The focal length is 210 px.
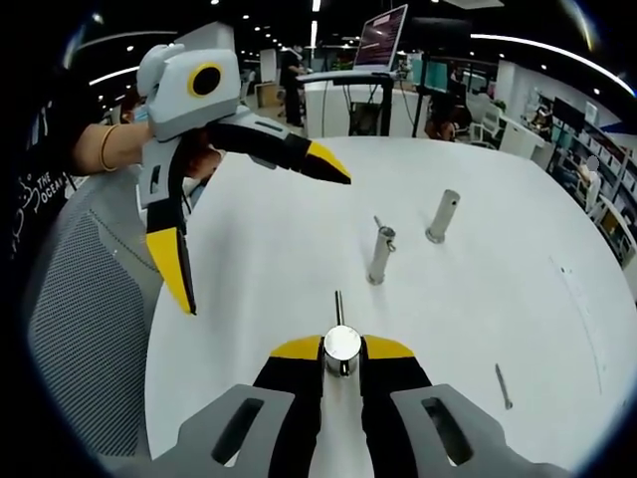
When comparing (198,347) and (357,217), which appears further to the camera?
(357,217)

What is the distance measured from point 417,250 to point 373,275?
0.071 metres

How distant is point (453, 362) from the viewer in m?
0.138

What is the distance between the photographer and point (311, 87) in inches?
64.26

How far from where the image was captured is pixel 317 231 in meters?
0.249

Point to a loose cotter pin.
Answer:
(504,386)

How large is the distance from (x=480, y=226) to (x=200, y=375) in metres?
0.381

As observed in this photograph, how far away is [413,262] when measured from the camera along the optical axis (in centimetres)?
21.5

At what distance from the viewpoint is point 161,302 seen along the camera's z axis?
175 mm

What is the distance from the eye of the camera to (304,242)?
237 millimetres

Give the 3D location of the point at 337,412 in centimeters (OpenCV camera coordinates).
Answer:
(0.5, 12.4, 11.9)

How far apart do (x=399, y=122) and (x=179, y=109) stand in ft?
6.672

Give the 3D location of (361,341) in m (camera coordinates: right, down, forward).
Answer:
(0.017, 0.054, 0.107)

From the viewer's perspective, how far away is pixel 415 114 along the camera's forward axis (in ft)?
5.085

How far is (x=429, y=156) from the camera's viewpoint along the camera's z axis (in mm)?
415

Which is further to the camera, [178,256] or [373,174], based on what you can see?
[373,174]

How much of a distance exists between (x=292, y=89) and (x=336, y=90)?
64.82 inches

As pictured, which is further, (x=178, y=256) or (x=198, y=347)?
(x=198, y=347)
